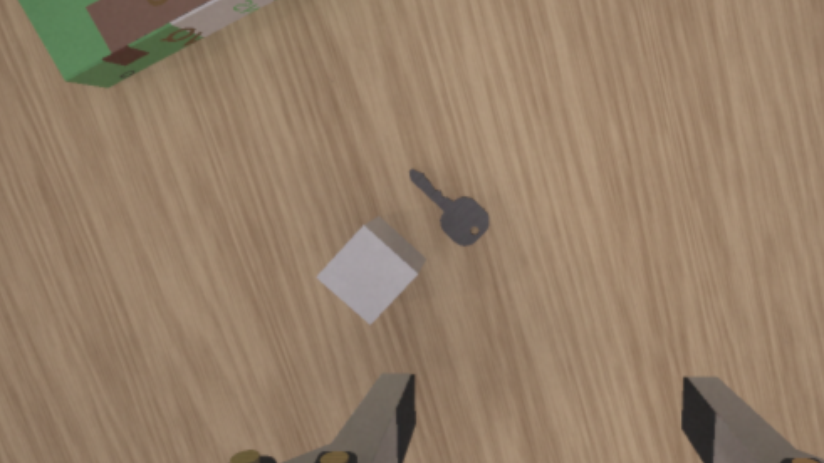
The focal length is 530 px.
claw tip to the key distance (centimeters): 12
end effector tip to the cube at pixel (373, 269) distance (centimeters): 11
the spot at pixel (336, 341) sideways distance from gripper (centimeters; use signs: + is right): -9
